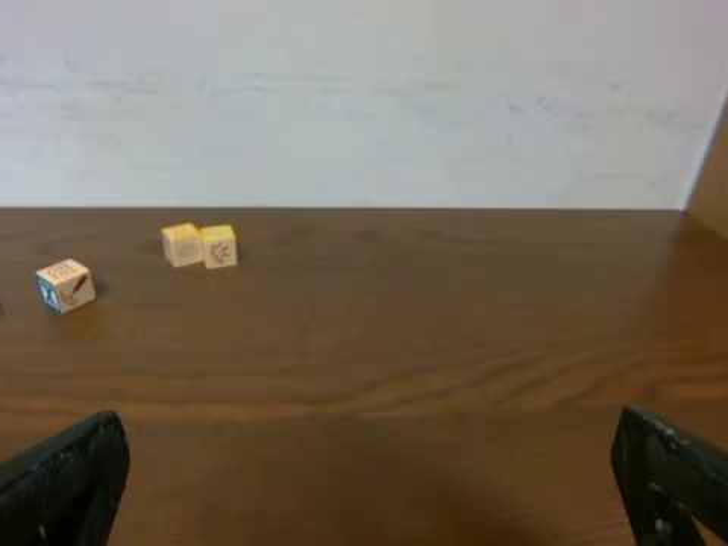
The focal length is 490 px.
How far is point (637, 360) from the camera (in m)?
0.388
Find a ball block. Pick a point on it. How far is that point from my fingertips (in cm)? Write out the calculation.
Where the fingertips would meet: pixel (358, 451), depth: about 9.5 cm
Ball block: pixel (179, 235), depth: about 46.0 cm
Ahead = object depth - fingertip depth = 46.0 - 9.5 = 36.5 cm
Right of the fingertips: about -16.8 cm
Down from the fingertips: about -6.8 cm
Total distance = sqrt(ahead^2 + right^2 + down^2) = sqrt(36.5^2 + (-16.8)^2 + (-6.8)^2) = 40.8 cm
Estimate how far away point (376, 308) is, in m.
0.430
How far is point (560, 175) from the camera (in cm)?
62.6
